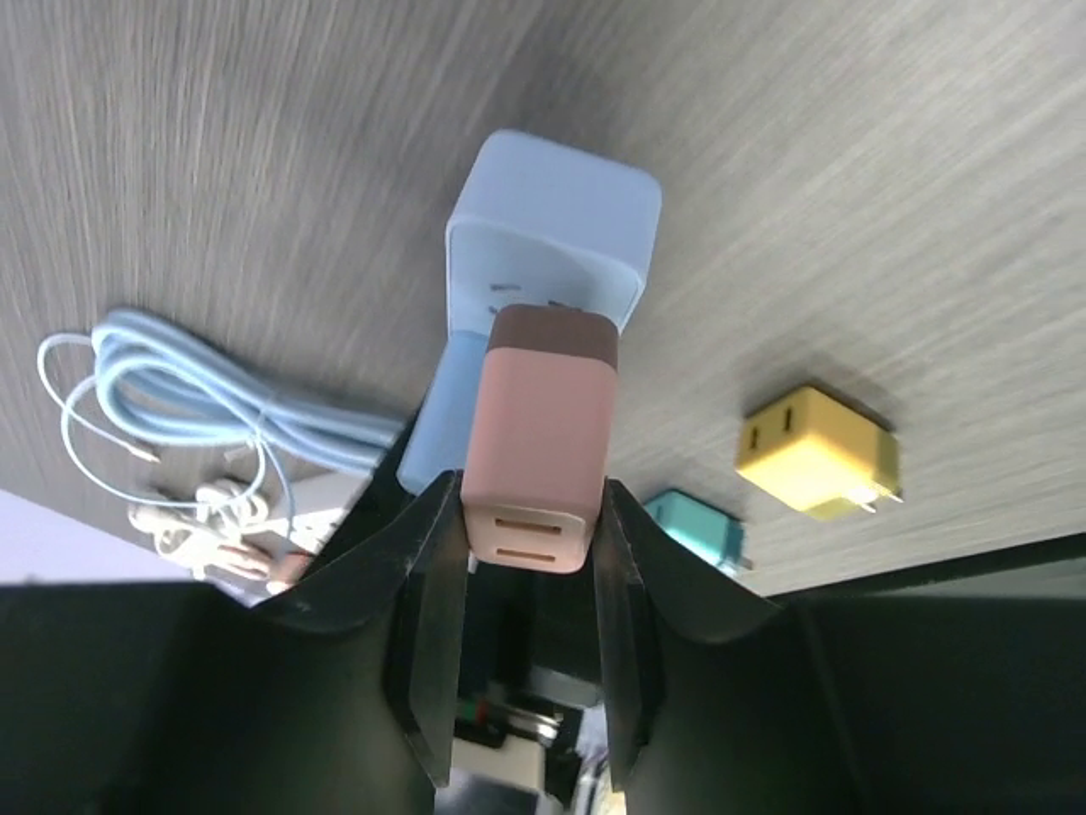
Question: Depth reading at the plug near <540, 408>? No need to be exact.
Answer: 124 mm

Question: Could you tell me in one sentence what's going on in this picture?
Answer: A dark two-fingered gripper holds a pink block-shaped adapter in front of a light blue holder on a grey streaked surface, with a coiled cable and other small adapters lying around.

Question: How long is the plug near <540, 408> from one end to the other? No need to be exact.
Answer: 54 mm

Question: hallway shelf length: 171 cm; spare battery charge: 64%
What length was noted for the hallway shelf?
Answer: 171 cm

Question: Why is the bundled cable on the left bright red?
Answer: It isn't red; the bundled cable on the left is light blue.

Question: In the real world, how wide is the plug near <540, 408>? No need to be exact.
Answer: 25 mm

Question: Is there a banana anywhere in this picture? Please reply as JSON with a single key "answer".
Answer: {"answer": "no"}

